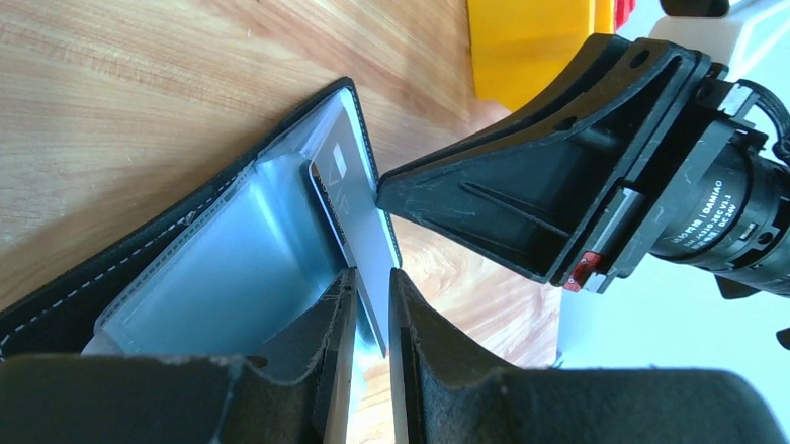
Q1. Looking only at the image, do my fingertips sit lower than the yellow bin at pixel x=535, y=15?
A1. Yes.

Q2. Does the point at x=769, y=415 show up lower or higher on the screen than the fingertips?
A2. The point at x=769, y=415 is lower in the photo.

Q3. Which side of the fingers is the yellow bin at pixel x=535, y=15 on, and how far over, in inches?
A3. Best guess: 3.9 in to the right.

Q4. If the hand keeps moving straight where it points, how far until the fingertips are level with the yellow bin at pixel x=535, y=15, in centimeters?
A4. About 18.5 cm, forward only.

